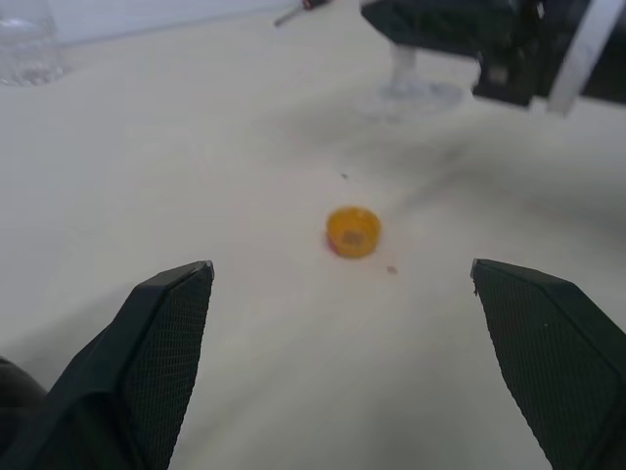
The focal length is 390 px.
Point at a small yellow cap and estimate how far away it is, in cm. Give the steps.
Location: (354, 231)
Opposite edges: (326, 232), (380, 232)
Span in pixels = 380 − 326 = 54 px
True span ≈ 2.9 cm
Distance = focal length × true span ÷ span in pixels = 390 × 2.9 ÷ 54 = 20.9 cm
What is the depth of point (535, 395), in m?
0.075
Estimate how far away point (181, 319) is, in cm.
7.9
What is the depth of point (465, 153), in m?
0.271
